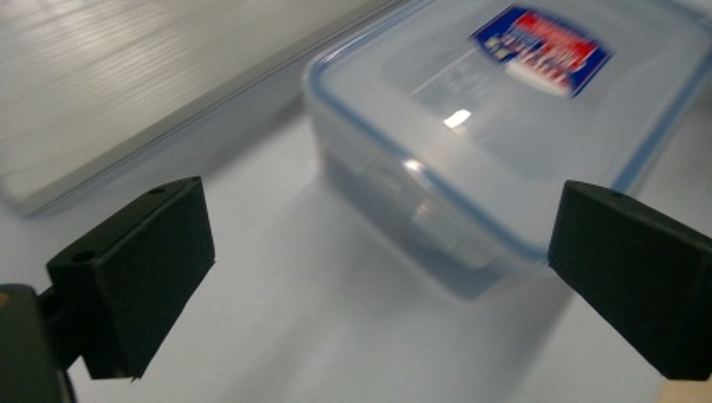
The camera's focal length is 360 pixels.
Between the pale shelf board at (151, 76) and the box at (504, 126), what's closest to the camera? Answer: the box
